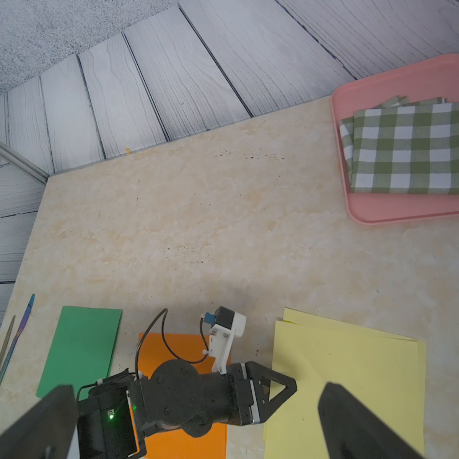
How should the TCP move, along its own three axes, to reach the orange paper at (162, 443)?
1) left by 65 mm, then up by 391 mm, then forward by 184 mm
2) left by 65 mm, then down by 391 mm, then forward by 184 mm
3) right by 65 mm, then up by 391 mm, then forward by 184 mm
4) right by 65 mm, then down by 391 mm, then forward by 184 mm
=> 2)
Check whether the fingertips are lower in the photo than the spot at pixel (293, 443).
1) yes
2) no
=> 2)
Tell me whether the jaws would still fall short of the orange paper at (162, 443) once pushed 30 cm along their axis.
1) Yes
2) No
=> 2)
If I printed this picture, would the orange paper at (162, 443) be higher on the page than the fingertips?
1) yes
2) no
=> 2)
